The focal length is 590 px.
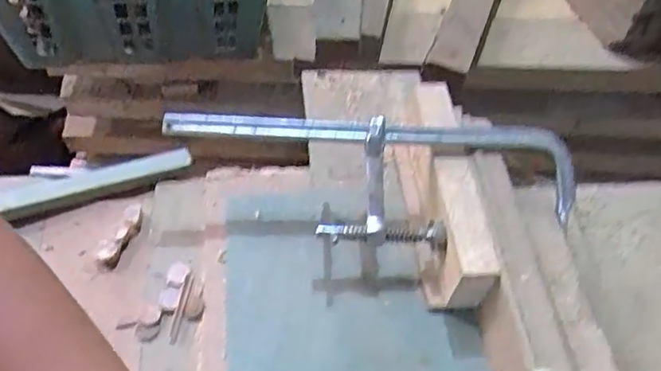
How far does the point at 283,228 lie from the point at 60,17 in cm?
45.4

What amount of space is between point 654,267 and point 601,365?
22.7cm

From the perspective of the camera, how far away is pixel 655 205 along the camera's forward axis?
0.647m

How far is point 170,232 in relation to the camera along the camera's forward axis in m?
0.541

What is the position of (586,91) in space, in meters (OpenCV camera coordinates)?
(0.398, -0.147, 0.916)

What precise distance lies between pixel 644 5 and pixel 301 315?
0.709 meters

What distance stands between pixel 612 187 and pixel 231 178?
0.432 m

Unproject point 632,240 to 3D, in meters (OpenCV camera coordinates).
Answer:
(0.319, 0.058, 0.622)

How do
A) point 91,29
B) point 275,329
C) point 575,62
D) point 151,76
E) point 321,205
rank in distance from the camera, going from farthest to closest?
point 575,62 > point 151,76 > point 91,29 > point 321,205 > point 275,329

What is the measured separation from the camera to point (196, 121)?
49.2cm

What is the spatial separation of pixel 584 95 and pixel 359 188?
53.6cm

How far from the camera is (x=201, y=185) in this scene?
0.567 metres

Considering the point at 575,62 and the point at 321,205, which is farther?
the point at 575,62

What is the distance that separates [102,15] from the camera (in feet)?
2.499

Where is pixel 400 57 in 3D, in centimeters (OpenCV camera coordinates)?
(10.1, -18.5, 85.3)

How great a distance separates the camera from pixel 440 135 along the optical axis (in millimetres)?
521

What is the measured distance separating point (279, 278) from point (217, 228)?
0.078 m

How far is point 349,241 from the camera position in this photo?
49.8 cm

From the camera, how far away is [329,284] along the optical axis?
0.516 m

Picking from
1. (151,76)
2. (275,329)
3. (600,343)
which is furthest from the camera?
(151,76)

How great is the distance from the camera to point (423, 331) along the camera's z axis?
49.3 centimetres

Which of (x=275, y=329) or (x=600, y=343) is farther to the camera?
(x=275, y=329)

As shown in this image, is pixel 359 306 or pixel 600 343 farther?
pixel 359 306
